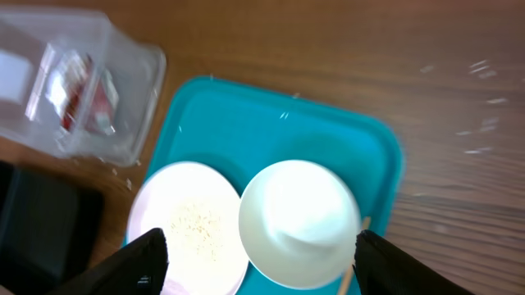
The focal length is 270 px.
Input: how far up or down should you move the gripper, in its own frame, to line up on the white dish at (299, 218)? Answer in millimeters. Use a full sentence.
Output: The gripper's vertical error to the white dish at (299, 218), expressed in its own frame, is 123 millimeters down.
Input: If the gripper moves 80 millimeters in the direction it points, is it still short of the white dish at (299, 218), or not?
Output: Yes
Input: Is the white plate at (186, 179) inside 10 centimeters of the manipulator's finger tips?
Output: No
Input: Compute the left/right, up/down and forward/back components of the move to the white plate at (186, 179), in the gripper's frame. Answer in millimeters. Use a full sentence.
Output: The hand-frame displacement from the fingertips to the white plate at (186, 179) is 99 millimeters to the left, 115 millimeters down and 229 millimeters forward.
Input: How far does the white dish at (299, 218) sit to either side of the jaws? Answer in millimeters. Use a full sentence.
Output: The TCP must translate sideways to align with the white dish at (299, 218), by 43 millimeters to the right.
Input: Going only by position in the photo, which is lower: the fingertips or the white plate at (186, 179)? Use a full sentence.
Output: The fingertips are lower in the photo.
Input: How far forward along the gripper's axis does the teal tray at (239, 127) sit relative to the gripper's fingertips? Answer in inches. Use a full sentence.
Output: Depth-wise, along the approach, the teal tray at (239, 127) lies in front of the fingers by 10.0 inches.
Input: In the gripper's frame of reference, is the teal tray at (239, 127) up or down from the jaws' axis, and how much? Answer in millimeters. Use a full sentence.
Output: The up/down move of the end effector in its own frame that lines it up with the teal tray at (239, 127) is 51 millimeters down.
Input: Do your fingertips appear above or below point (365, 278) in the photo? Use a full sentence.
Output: In the photo, the fingertips are above point (365, 278).
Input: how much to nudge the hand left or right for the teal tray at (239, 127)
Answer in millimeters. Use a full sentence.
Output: The side offset from the fingertips to the teal tray at (239, 127) works out to 28 millimeters to the left.
